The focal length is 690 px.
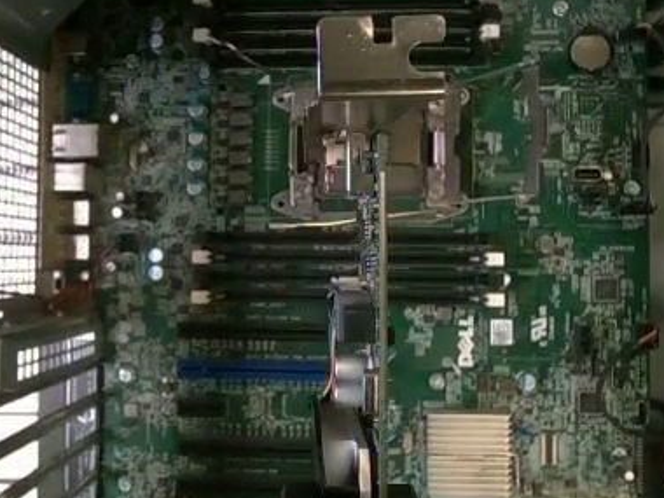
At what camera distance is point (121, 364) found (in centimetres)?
36.6

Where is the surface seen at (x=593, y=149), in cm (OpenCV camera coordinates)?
(13.4, -5.1, 36.0)

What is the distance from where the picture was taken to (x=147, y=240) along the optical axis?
1.198 feet

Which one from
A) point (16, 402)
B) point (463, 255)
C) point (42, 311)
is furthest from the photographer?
point (463, 255)

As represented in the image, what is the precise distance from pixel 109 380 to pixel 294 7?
0.223 meters

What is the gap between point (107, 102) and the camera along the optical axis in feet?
1.207

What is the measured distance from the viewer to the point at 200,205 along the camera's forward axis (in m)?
0.364

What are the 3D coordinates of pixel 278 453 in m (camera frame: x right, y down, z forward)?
(-0.028, 0.107, 0.359)

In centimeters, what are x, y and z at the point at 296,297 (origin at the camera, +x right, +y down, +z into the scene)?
(-1.9, 2.6, 36.2)

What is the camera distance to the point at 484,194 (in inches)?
14.20

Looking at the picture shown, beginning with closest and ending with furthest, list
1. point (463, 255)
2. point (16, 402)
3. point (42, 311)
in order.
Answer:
point (16, 402), point (42, 311), point (463, 255)

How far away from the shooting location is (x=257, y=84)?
0.366 m

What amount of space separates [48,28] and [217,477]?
0.789 ft

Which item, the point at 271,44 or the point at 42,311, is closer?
the point at 42,311

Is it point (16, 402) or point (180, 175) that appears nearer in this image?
point (16, 402)

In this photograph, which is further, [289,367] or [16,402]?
[289,367]

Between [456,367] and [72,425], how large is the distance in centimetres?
19.5

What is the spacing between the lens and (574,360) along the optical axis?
1.173ft

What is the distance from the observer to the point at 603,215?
0.359 metres

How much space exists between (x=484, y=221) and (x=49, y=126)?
22.7 cm

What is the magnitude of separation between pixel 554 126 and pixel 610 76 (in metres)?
0.039

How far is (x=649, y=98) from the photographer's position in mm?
361

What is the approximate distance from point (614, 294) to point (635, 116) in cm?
9.2
